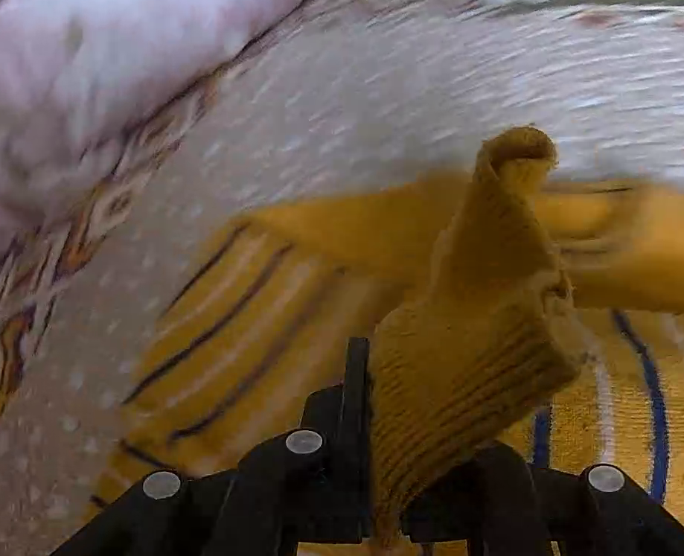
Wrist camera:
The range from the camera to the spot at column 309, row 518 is 75 mm.
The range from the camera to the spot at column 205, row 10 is 502 mm.
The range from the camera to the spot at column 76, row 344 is 303 mm.
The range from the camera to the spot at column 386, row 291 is 246 mm.
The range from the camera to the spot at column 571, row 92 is 326 mm.
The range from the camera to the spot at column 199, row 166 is 406 mm.
